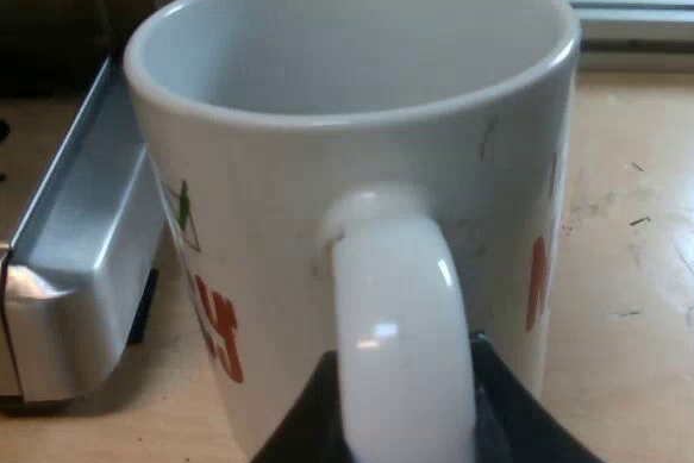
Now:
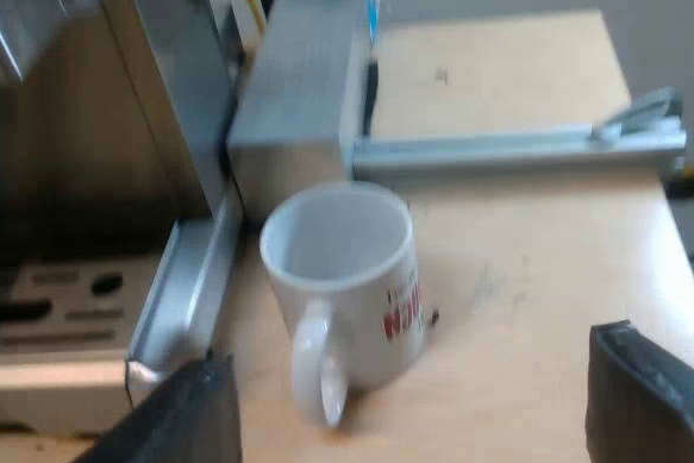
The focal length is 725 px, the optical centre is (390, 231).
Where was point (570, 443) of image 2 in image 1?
out of view
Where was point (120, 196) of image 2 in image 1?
[14, 4]
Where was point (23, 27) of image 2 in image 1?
out of view
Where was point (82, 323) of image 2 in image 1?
out of view
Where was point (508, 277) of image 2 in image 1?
[617, 189]
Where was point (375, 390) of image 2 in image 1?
hidden
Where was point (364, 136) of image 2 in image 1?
hidden
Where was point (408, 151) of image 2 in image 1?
hidden
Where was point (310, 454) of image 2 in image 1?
hidden
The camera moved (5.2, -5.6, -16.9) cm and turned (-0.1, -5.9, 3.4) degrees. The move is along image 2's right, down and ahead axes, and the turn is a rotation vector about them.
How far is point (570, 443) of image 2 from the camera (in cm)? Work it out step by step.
Same point in image 1: out of view, so can't triangulate
Depth ≈ 38.3 cm
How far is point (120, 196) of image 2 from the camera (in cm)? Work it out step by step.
Same point in image 1: (14, 4)
Lens distortion: small
Without the rotation = (14, 4) rotated by (0.1, 5.9, -3.4) degrees = (92, 33)
Parallax in y = 33 − 196 = -163 px
Pixels from centre = 33 − 231 = -198 px
Depth = (focal length × move down − pixels from centre × move ahead) / parallax = (725 × (-5.6) − (-198) × (-16.9)) / (-163) = (-4060 − 3346.2) / (-163) = -7406.2 / (-163) = 45.4 cm
